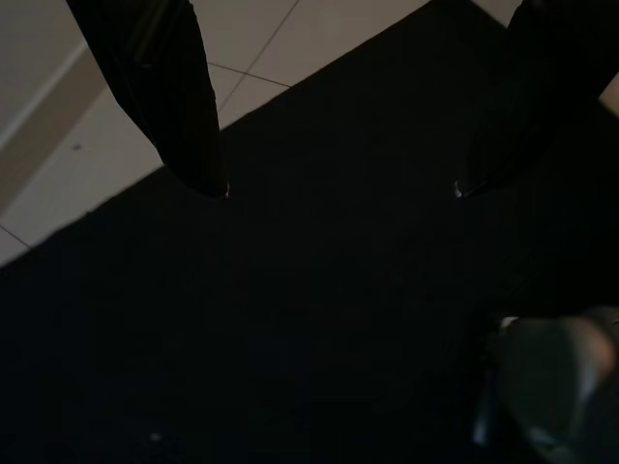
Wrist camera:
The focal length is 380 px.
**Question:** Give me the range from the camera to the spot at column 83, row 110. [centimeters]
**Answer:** 90.9 centimeters.

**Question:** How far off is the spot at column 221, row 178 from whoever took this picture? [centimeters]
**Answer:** 10.8 centimeters.

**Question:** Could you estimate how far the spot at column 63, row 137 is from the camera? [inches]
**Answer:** 35.3 inches.

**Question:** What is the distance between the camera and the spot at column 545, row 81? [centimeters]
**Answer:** 7.2 centimeters.

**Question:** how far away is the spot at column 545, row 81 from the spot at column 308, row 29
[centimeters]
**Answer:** 91.2 centimeters.

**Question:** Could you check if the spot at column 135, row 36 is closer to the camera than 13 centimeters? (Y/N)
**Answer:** Y.

